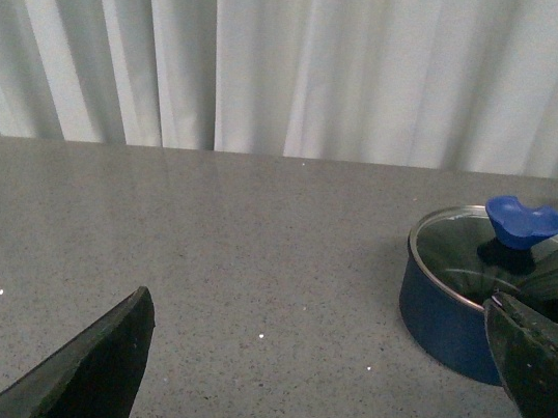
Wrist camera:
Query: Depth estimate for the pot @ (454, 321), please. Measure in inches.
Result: 13.3 in from the camera.
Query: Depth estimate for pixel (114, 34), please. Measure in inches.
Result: 25.4 in from the camera.
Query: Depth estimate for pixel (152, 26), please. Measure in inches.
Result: 26.3 in from the camera.
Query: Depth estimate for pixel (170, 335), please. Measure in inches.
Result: 15.4 in from the camera.
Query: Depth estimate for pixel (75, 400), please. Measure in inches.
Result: 2.7 in from the camera.
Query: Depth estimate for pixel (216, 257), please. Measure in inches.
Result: 19.5 in from the camera.
